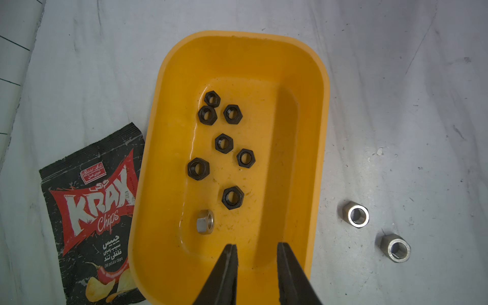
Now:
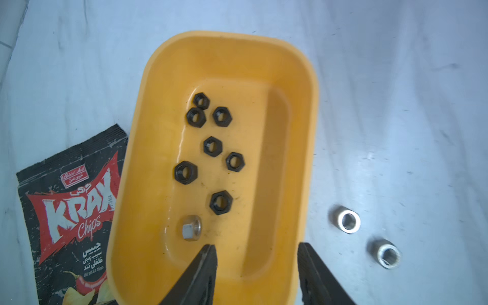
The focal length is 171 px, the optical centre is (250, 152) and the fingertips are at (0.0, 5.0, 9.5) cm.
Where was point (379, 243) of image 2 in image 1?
[388, 238]
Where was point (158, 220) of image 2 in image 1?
[173, 215]
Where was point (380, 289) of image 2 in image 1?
[389, 282]
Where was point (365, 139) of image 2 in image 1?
[375, 135]
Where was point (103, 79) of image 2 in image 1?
[117, 80]
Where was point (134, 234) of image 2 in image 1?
[151, 229]
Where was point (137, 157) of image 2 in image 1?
[153, 155]
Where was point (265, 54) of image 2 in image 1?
[274, 52]
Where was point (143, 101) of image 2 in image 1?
[159, 100]
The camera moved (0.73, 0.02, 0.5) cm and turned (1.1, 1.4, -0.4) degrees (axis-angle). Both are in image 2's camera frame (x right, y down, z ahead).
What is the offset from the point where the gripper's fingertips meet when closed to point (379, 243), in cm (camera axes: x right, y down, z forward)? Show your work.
Same point in image 1: (388, 238)
Lens distortion: small
With the camera's turn undone = (388, 238) rotated by (-1.1, -1.4, 0.4) degrees = (382, 241)
Parallax in x = 382 − 379 = 3 px, too small to triangulate
Depth ≈ 18.6 cm
Right of the camera ≈ 14.0 cm
Down from the camera ≈ 9.3 cm
Offset = (right, down, depth) − fingertips = (14.0, 9.3, 18.6) − (0.0, 5.0, 9.5) = (14.0, 4.3, 9.1) cm
Would the fingertips close on that exact spot? no
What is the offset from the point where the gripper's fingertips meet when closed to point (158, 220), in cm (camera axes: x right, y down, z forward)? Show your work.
Same point in image 1: (173, 215)
Lens distortion: small
With the camera's turn undone = (173, 215) rotated by (-1.1, -1.4, 0.4) degrees = (167, 219)
Parallax in x = 167 − 158 = 9 px, too small to triangulate
Depth ≈ 18.5 cm
Right of the camera ≈ -9.9 cm
Down from the camera ≈ 6.9 cm
Offset = (right, down, depth) − fingertips = (-9.9, 6.9, 18.5) − (0.0, 5.0, 9.5) = (-9.9, 1.9, 9.0) cm
Would the fingertips close on that exact spot? no
